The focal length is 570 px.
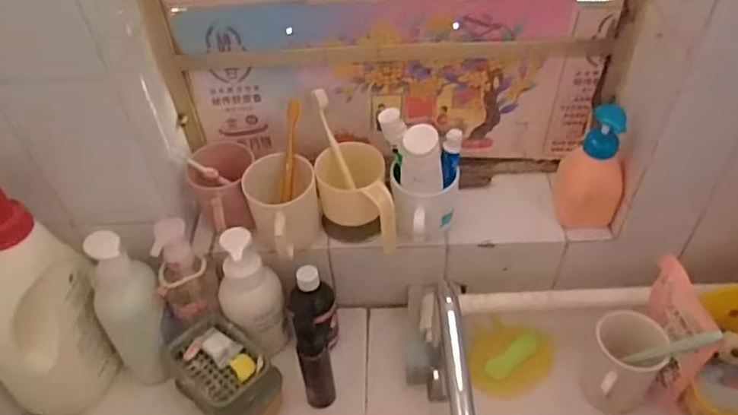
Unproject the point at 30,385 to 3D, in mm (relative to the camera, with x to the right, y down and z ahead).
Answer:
(-362, 191, 612)

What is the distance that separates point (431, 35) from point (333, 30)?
0.112 metres

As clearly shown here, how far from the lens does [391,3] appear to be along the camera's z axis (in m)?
0.622

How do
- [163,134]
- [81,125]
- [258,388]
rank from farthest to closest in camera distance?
[163,134], [258,388], [81,125]

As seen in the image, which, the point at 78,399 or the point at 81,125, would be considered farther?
the point at 78,399

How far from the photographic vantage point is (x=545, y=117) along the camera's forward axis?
2.380ft

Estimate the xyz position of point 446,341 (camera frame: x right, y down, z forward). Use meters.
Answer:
(0.061, 0.106, 0.450)

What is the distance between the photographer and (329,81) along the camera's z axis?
2.257ft

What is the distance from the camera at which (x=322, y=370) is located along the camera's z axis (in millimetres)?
657

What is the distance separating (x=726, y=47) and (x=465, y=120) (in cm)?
29.7

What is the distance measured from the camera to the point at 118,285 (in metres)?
0.635

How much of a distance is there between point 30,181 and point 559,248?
2.053 feet

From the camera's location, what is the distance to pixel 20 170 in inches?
24.19

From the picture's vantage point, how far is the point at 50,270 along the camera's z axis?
2.030ft

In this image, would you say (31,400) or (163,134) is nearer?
(31,400)

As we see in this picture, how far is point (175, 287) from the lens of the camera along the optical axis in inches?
26.62

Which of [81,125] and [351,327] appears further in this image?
[351,327]

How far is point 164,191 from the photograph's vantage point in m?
0.658

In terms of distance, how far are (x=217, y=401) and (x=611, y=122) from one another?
1.731ft

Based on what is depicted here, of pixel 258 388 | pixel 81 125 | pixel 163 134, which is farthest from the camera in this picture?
pixel 163 134

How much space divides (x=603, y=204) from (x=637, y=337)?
0.163m

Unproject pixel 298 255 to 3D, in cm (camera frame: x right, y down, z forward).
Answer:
(-8.7, 5.8, 70.3)

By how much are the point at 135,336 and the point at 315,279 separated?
0.717ft
